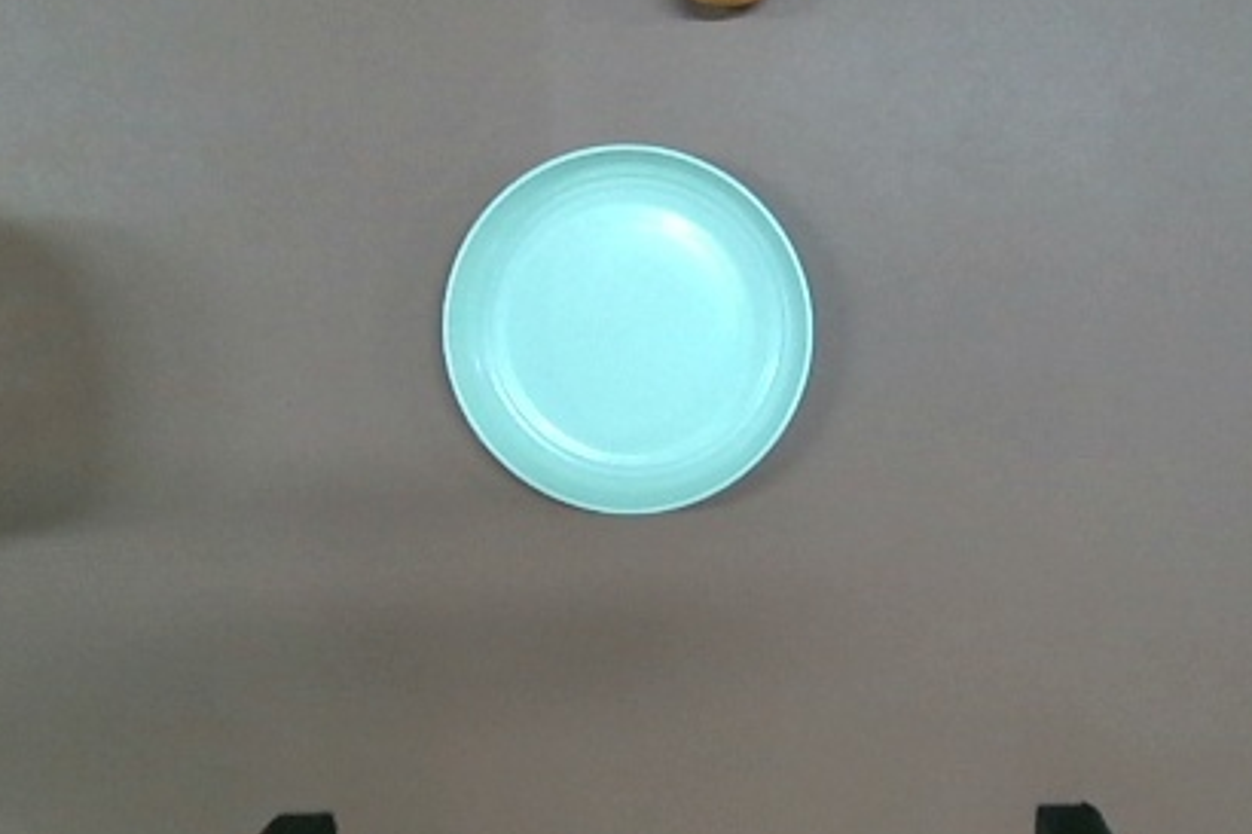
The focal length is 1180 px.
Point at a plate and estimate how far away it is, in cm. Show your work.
Location: (627, 313)
Edge pixels: (444, 328), (810, 328)
Apparent span = 810 - 444 = 366 px
Actual span: about 19.6 cm
Distance from the camera = focal length * actual span / apparent span = 1180 * 19.6 / 366 = 63.2 cm
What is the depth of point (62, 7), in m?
0.628
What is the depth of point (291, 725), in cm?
68.0
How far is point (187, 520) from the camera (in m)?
0.664
